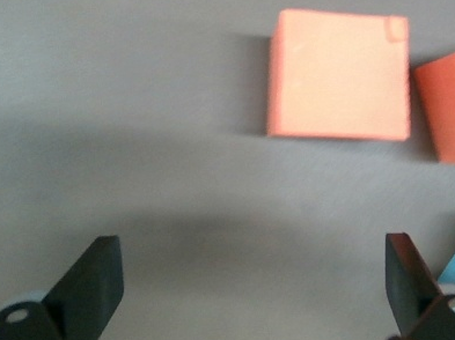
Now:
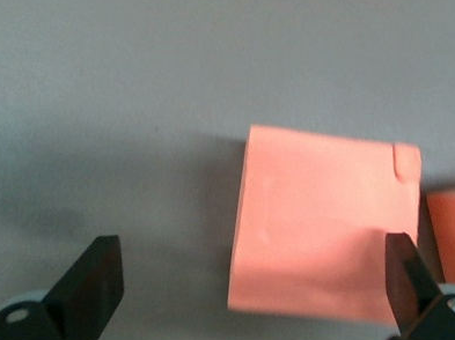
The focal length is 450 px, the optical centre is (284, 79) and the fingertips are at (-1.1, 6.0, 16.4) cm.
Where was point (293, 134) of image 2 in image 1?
[313, 13]
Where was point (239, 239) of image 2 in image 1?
[279, 88]
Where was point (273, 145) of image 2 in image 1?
[298, 22]
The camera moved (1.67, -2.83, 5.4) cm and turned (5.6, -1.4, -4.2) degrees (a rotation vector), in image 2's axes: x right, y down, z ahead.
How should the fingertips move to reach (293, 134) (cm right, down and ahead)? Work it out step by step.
Same point in image 1: (313, 13)
Lens distortion: small
Without the rotation = (313, 13) rotated by (-5.6, 1.4, 4.2) degrees = (327, 60)
Disparity in y = 60 - 134 = -74 px
Pixels from centre = 60 - 79 = -19 px
Depth = (focal length × move down - pixels from centre × move ahead) / disparity = (450 × (-2.83) - (-19) × 5.4) / (-74) = (-1273.5 - (-102.6)) / (-74) = -1170.9 / (-74) = 15.8 cm
Right of the camera = (x - centre x) × depth / focal length = (293 - 284) × 15.8 / 450 = 0.3 cm
Down from the camera = (y - centre y) × depth / focal length = (134 - 79) × 15.8 / 450 = 1.9 cm
Offset = (right, down, depth) - fingertips = (0.3, 1.9, 15.8) - (-1.1, 6.0, 16.4) = (1.4, -4.1, -0.6) cm
Between the fingers? no
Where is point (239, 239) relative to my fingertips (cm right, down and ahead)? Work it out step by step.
Same point in image 1: (279, 88)
Lens distortion: small
Without the rotation = (279, 88) rotated by (-5.6, 1.4, 4.2) degrees = (288, 132)
Disparity in y = 132 - 239 = -107 px
Pixels from centre = 132 - 79 = 53 px
Depth = (focal length × move down - pixels from centre × move ahead) / disparity = (450 × (-2.83) - 53 × 5.4) / (-107) = (-1273.5 - 286.2) / (-107) = -1559.7 / (-107) = 14.6 cm
Right of the camera = (x - centre x) × depth / focal length = (239 - 284) × 14.6 / 450 = -1.5 cm
Down from the camera = (y - centre y) × depth / focal length = (239 - 79) × 14.6 / 450 = 5.2 cm
Offset = (right, down, depth) - fingertips = (-1.5, 5.2, 14.6) - (-1.1, 6.0, 16.4) = (-0.4, -0.8, -1.8) cm
Between the fingers? yes
